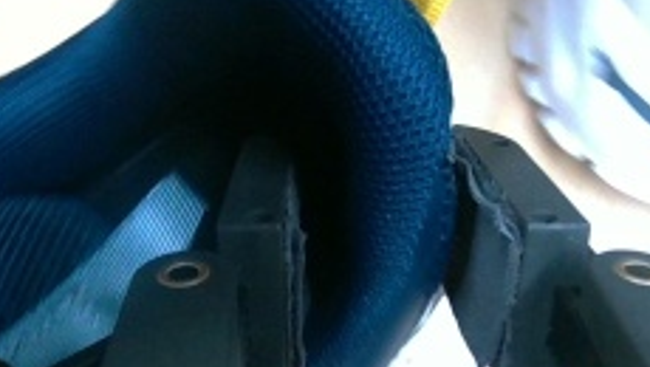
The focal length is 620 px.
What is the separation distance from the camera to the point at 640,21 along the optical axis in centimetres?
13.3

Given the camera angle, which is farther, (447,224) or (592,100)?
(592,100)

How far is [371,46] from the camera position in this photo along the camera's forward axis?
0.273 ft

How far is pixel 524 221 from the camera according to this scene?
78 mm

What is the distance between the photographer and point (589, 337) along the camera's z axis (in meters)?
0.071

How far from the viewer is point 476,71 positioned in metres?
0.180

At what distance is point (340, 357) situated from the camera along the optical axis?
0.303ft

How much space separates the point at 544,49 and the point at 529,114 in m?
0.019

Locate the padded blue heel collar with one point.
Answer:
(300, 40)

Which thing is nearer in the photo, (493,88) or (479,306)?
(479,306)

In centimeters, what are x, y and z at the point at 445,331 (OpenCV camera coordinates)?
(3.1, 3.8, 15.7)

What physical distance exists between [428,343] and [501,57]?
0.283 feet

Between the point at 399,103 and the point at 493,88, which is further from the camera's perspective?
the point at 493,88

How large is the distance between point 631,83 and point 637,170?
2.4 cm

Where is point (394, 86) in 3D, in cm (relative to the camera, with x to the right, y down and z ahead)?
(0.9, -1.3, 8.4)

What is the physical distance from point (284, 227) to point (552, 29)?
11.5cm

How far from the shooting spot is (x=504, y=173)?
0.091 metres

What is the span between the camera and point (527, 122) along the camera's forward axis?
17.4 centimetres
